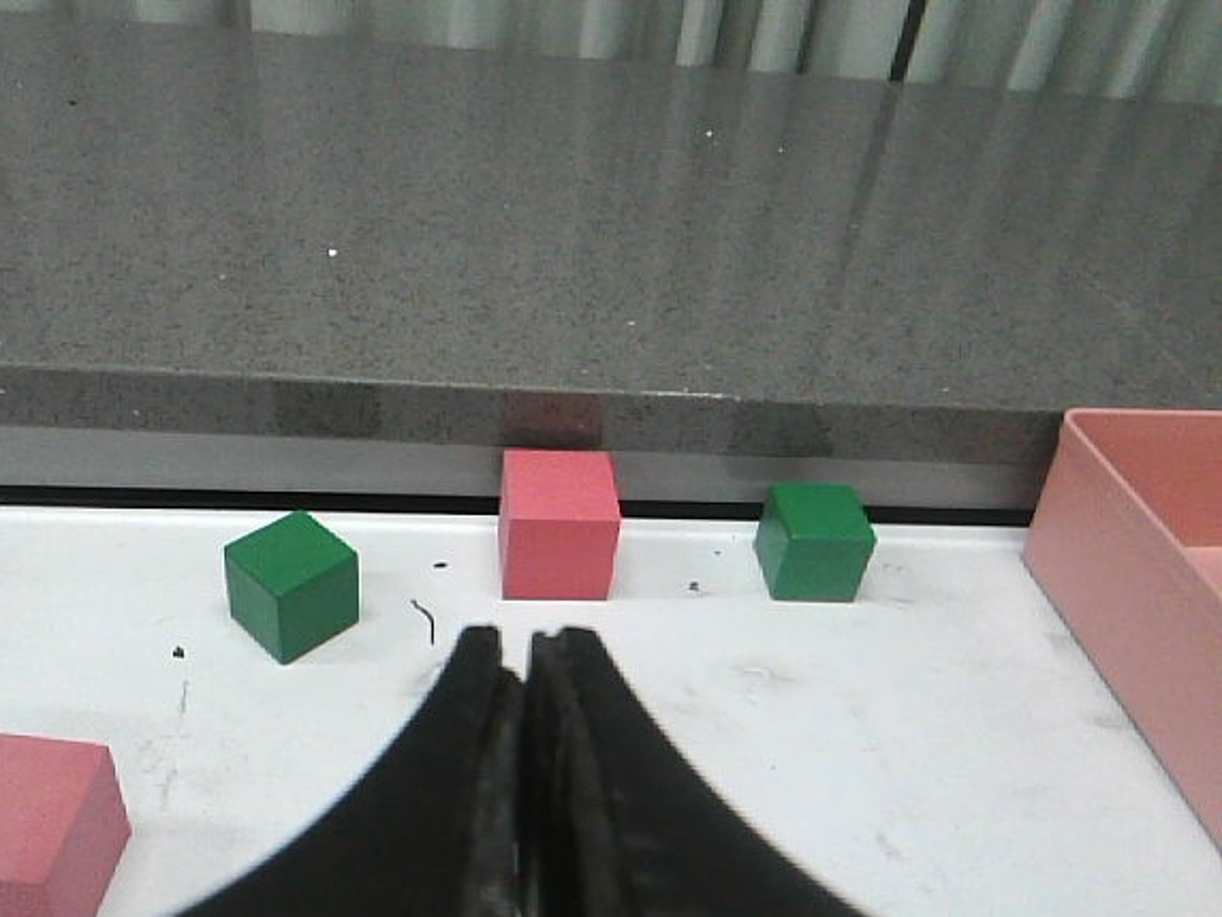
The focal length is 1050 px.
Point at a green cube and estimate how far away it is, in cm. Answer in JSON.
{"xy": [289, 571], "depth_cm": 51.3}
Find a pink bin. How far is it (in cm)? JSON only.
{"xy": [1124, 539], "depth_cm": 54.0}
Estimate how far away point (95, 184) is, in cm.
73.1
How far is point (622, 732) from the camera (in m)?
0.095
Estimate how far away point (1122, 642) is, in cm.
54.7
